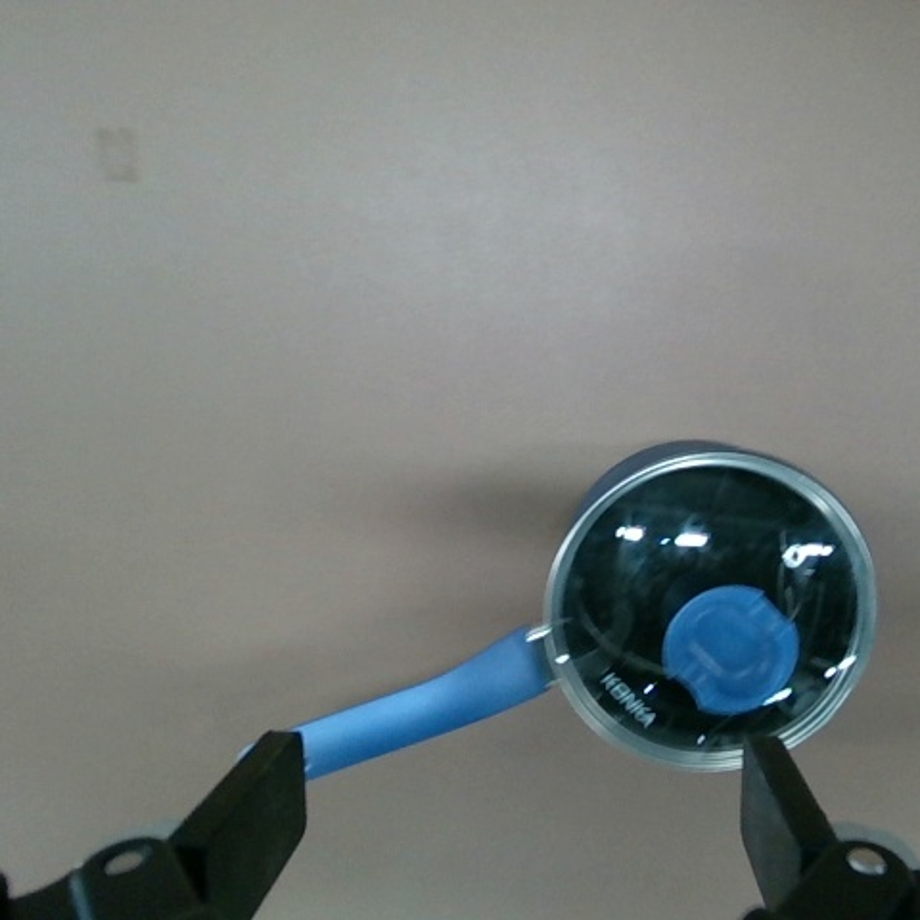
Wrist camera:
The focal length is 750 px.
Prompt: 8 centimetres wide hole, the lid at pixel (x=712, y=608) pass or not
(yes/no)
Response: No.

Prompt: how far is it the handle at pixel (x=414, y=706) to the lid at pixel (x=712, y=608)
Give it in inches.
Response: 6.3 inches.

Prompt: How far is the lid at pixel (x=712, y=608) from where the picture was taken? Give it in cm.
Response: 34.0 centimetres.

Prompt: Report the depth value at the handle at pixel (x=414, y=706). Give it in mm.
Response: 380 millimetres.

